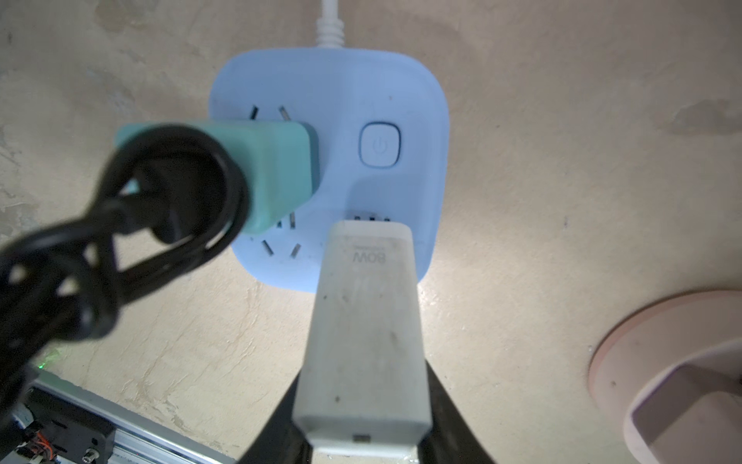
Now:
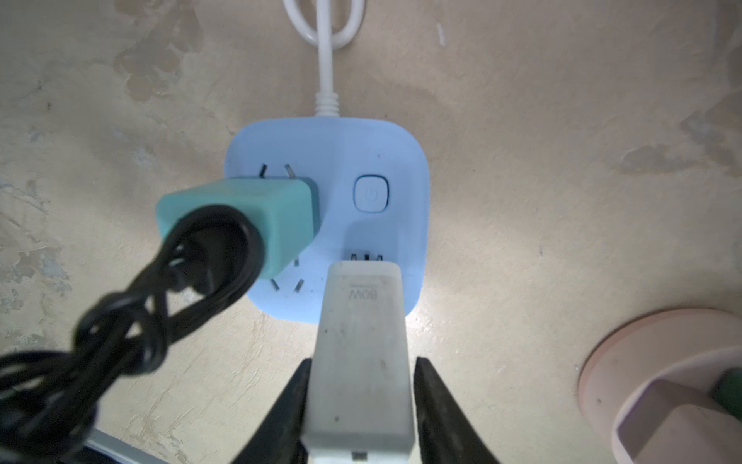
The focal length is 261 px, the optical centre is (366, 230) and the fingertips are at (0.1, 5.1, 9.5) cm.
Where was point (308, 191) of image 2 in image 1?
[305, 135]
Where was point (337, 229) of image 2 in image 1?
[339, 186]
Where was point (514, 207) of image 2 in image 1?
[541, 171]
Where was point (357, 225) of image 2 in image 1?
[363, 183]
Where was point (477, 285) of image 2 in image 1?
[490, 258]
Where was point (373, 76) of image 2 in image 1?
[386, 6]
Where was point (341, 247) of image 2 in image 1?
[343, 208]
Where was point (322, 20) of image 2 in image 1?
out of view
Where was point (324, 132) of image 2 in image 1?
[326, 66]
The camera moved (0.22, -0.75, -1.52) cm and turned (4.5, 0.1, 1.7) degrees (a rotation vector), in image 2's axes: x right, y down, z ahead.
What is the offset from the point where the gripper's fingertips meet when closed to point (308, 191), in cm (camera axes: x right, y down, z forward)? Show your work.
Match in image 1: (305, 135)
Lens distortion: small, but non-square pixels can throw off triangulation
Depth by eye ≈ 10.5 cm
Right of the camera = (x − centre x) × depth ÷ focal length = (308 − 366) × 10.5 ÷ 261 = -2.3 cm
Down from the camera = (y − centre y) × depth ÷ focal length = (191 − 230) × 10.5 ÷ 261 = -1.6 cm
Offset = (right, down, depth) − fingertips = (-2.3, -1.6, 10.5) − (0.1, 5.1, 9.5) = (-2.4, -6.7, 1.0) cm
Between the fingers? no
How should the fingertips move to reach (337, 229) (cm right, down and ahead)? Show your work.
Match in image 1: (339, 186)
Lens distortion: small, but non-square pixels can throw off triangulation
Depth by eye ≈ 12.2 cm
Right of the camera = (x − centre x) × depth ÷ focal length = (337 − 366) × 12.2 ÷ 261 = -1.4 cm
Down from the camera = (y − centre y) × depth ÷ focal length = (229 − 230) × 12.2 ÷ 261 = 0.0 cm
Offset = (right, down, depth) − fingertips = (-1.4, 0.0, 12.2) − (0.1, 5.1, 9.5) = (-1.5, -5.1, 2.7) cm
Between the fingers? no
